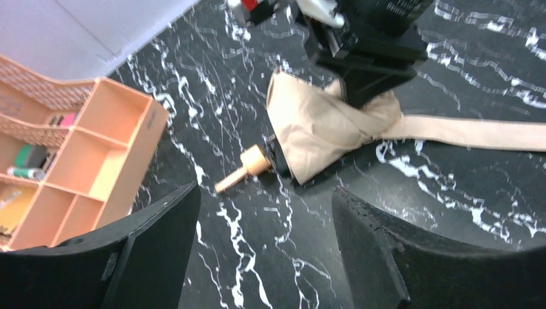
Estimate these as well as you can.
Input: Reading the camera's view from left to right, is the gripper reached after the long tan strap at <486, 134>?
Output: no
Input: Within the frame, could more equal-width items be lined up side by side to the left of the peach-orange divided file tray at <82, 199> than to its right?
Output: no
Input: From the camera's view, to sweep the long tan strap at <486, 134> away from the gripper, do you sweep to the right?
Output: yes
